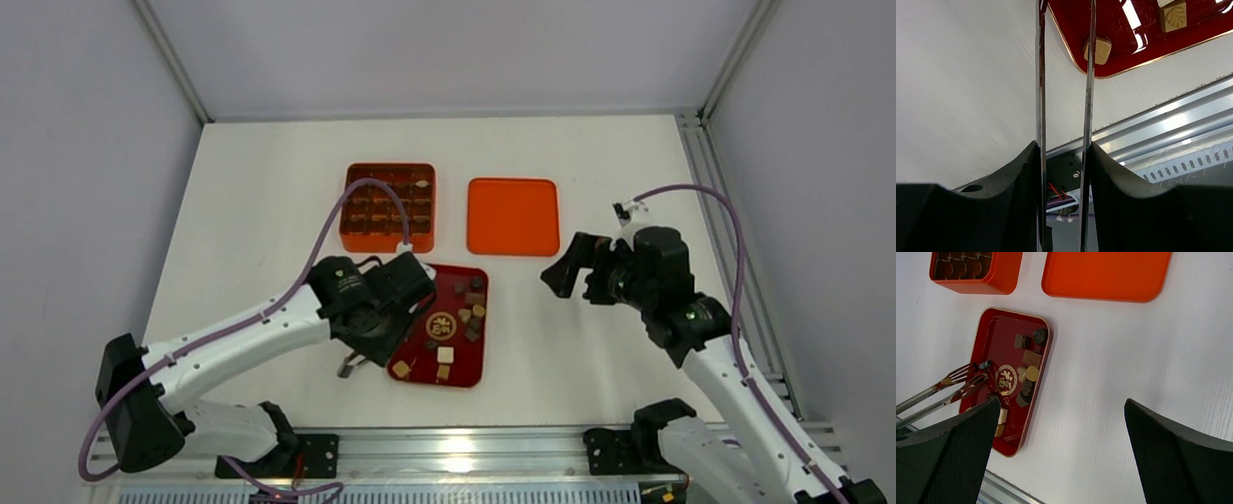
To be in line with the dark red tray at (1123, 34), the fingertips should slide 2.3 in right.
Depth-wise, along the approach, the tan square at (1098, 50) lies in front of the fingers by 4.4 in.
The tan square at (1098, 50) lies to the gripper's right.
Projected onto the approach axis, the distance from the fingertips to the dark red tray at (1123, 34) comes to 4.8 in.
